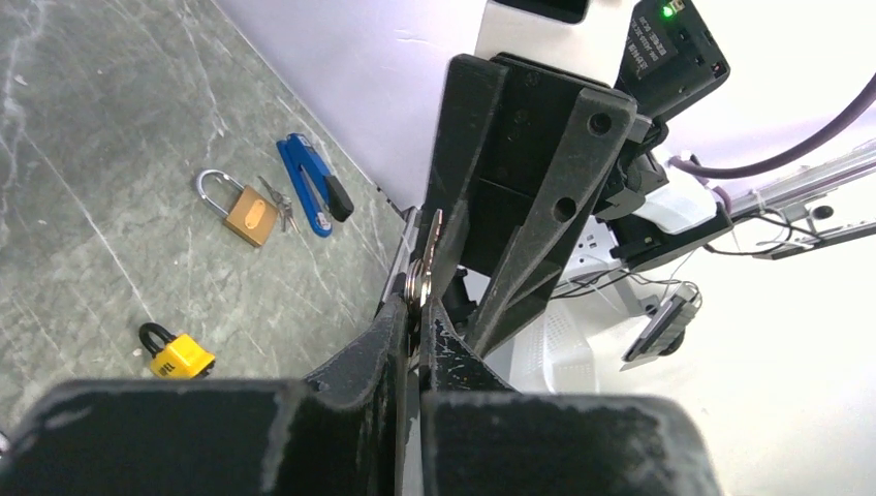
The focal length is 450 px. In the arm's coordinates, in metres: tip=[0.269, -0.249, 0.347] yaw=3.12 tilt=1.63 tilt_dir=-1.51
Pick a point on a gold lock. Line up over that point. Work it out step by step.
Gold lock: at (250, 219)
Going straight down, the gripper lands at: (46, 493)
Offset right in the picture ≈ 0.039 m
Offset up in the picture ≈ 0.303 m
Picture right, in the arm's axes = (cos(yaw), sin(yaw)) = (cos(3.12), sin(3.12)) = (-1.000, 0.022)
Picture up, in the arm's axes = (-sin(yaw), cos(yaw)) = (-0.022, -1.000)
Move = offset right * picture right + offset up * picture up = 0.039 * (-1.000, 0.022) + 0.303 * (-0.022, -1.000) = (-0.046, -0.302) m
Goal = tip + move = (0.269, -0.249) + (-0.046, -0.302) = (0.223, -0.551) m
Length of the move = sqrt((-0.046)^2 + (-0.302)^2) = 0.305 m
Lined up before the move (within 0.02 m)? 0.305 >= 0.02, so no
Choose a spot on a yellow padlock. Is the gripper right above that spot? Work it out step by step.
Yellow padlock: at (181, 359)
Going straight down, the gripper lands at: (46, 493)
Offset right in the picture ≈ 0.028 m
Offset up in the picture ≈ 0.101 m
Picture right, in the arm's axes = (cos(yaw), sin(yaw)) = (cos(3.12), sin(3.12)) = (-1.000, 0.022)
Picture up, in the arm's axes = (-sin(yaw), cos(yaw)) = (-0.022, -1.000)
Move = offset right * picture right + offset up * picture up = 0.028 * (-1.000, 0.022) + 0.101 * (-0.022, -1.000) = (-0.030, -0.100) m
Goal = tip + move = (0.269, -0.249) + (-0.030, -0.100) = (0.239, -0.349) m
Length of the move = sqrt((-0.030)^2 + (-0.100)^2) = 0.104 m
Lined up (within 0.02 m)? 0.104 >= 0.02, so no
